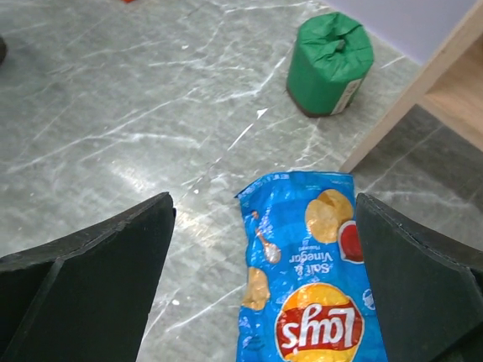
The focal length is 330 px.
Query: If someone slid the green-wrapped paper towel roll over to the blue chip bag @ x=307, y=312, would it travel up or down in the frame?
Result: Down.
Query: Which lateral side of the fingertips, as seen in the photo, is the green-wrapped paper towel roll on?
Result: Right.
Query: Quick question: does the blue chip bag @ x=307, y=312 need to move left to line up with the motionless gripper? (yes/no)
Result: Yes.
